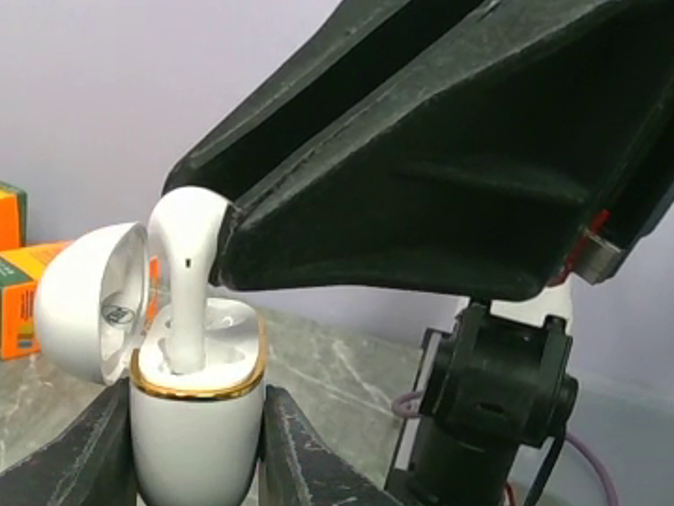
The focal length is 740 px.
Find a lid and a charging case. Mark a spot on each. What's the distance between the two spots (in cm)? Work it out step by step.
Lid: pixel (92, 293), depth ≈ 12.9 cm
Charging case: pixel (195, 420), depth ≈ 11.4 cm
Offset in the image plane ≈ 2.8 cm
Depth offset = 12.9 - 11.4 = 1.5 cm
Distance = √(offset in the image plane² + depth offset²) = √(2.8² + 1.5²) = 3.2 cm
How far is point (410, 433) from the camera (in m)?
0.607
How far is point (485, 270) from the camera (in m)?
0.151
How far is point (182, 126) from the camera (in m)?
0.803
